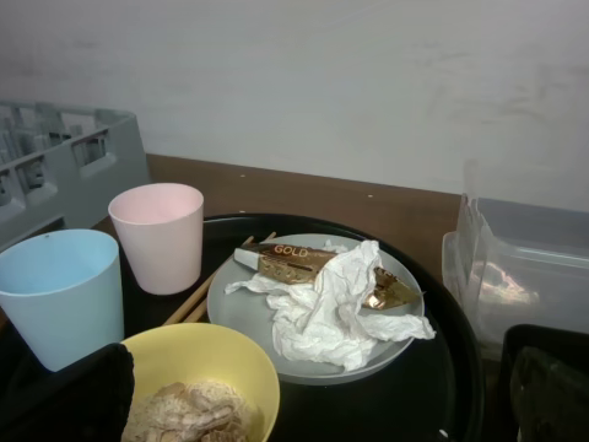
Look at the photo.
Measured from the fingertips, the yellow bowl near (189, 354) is 20.2 cm away.
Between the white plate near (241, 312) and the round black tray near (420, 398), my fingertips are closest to the round black tray.
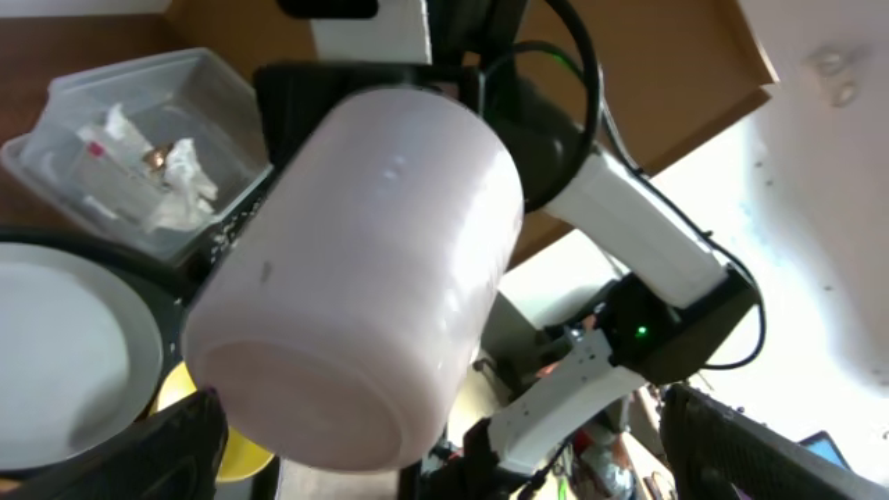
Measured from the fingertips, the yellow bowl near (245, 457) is 40.6 cm away.
